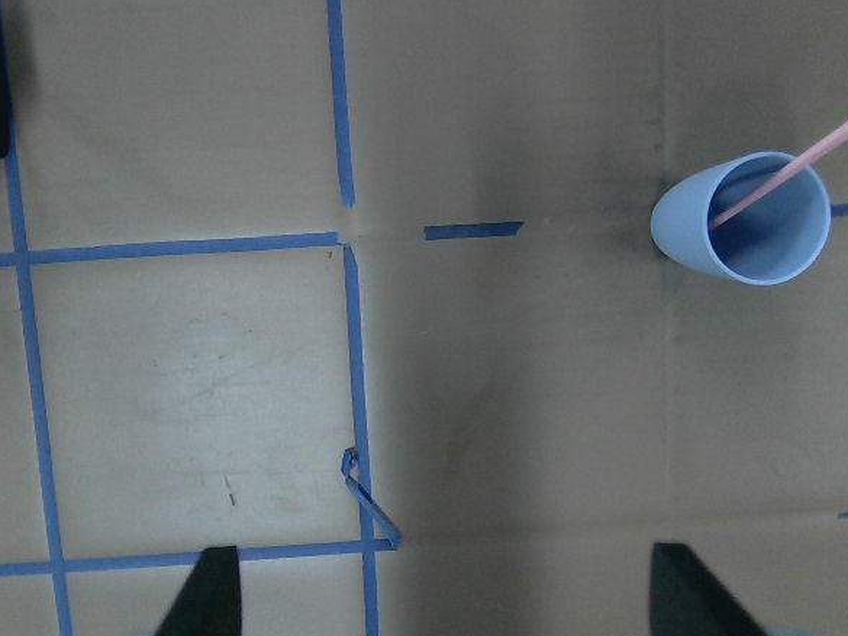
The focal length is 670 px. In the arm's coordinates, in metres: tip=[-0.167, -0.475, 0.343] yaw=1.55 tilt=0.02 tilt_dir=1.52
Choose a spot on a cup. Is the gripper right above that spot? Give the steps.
Cup: at (741, 219)
Spot straight below the gripper: (402, 338)
Error right in the picture ≈ 0.241 m
Error up in the picture ≈ 0.085 m
Picture right, in the arm's axes = (cos(yaw), sin(yaw)) = (cos(1.55), sin(1.55)) = (0.021, 1.000)
Picture up, in the arm's axes = (-sin(yaw), cos(yaw)) = (-1.000, 0.021)
Move = error right × picture right + error up × picture up = 0.241 × (0.021, 1.000) + 0.085 × (-1.000, 0.021) = (-0.080, 0.243) m
Target = tip + move = (-0.167, -0.475) + (-0.080, 0.243) = (-0.247, -0.232) m
Distance to move = √((-0.080)² + 0.243²) = 0.256 m
Lined up (within 0.02 m)? 0.256 ≥ 0.02, so no
